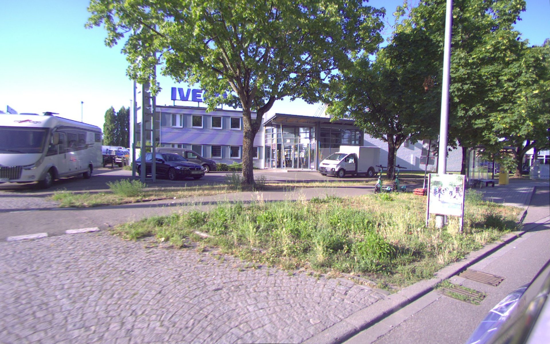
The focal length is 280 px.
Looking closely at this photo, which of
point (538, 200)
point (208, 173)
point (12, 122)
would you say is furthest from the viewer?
point (208, 173)

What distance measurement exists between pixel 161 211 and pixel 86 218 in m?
1.53

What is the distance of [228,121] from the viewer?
28797 millimetres

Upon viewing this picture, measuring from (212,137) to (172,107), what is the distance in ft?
15.2

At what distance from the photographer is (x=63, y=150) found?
37.9 feet

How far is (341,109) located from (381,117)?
325 cm

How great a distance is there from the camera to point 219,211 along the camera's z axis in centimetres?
630

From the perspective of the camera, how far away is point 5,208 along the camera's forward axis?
263 inches

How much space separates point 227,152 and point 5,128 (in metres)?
19.3

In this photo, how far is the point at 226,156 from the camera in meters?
28.8

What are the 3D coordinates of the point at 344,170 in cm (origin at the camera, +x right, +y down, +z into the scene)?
(549, 12, 2145)

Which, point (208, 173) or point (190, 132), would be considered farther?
point (190, 132)

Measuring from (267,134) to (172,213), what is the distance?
968 inches

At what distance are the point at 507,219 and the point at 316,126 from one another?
19823mm

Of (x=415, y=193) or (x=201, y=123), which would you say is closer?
(x=415, y=193)

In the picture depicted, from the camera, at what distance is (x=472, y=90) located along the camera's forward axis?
28.0 ft

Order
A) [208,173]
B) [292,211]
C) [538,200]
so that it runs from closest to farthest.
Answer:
[292,211], [538,200], [208,173]

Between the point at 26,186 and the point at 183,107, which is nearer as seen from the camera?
the point at 26,186

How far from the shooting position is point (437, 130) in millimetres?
10004

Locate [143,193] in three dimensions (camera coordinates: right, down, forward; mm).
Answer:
(-4005, 759, 8889)

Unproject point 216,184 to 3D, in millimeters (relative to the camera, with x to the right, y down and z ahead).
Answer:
(-2221, 632, 11609)

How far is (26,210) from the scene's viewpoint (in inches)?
253

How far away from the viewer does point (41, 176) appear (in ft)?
33.4
